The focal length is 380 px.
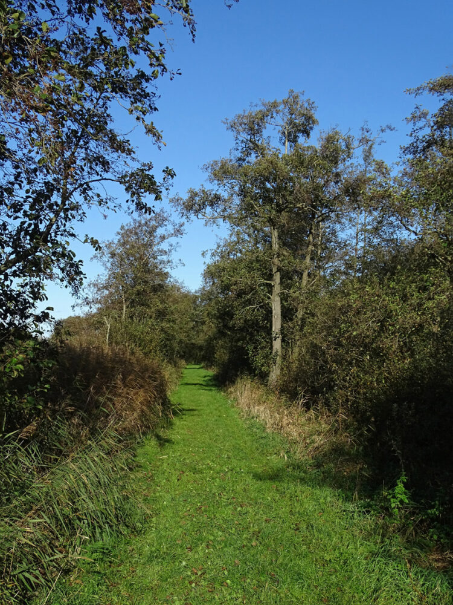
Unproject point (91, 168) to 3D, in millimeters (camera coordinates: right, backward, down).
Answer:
(-2091, -5820, -2072)

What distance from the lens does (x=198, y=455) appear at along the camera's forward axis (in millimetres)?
8977

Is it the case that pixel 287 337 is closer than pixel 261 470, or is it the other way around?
pixel 261 470

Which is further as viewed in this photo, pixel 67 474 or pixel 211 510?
pixel 211 510

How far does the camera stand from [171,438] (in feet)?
34.1

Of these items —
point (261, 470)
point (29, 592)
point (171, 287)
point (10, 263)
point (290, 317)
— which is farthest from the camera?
point (171, 287)

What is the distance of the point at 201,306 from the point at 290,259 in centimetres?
1661

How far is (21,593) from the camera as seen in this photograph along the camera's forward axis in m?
3.61

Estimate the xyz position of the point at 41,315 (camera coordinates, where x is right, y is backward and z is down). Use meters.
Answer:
(-2.31, -4.70, 0.16)

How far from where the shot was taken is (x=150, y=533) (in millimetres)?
5309

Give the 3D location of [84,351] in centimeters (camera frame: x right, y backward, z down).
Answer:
(-386, -1023, 134)

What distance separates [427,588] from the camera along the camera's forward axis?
3.91 meters

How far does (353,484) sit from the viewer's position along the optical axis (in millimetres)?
6363

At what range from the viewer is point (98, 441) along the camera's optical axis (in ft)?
21.2

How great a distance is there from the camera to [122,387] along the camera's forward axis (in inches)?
383

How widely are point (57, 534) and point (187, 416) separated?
9.36 m

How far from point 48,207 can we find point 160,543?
4.70m

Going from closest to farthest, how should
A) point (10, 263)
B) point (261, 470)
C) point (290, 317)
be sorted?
point (10, 263) < point (261, 470) < point (290, 317)

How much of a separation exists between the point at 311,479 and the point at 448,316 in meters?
3.80

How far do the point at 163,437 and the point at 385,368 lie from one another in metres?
6.20

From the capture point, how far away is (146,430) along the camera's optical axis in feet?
33.3

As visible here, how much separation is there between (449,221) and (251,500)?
22.1ft
